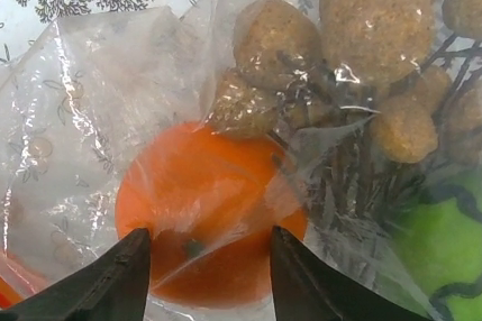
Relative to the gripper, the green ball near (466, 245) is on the right.
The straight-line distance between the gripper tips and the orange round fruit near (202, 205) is 1.2cm.
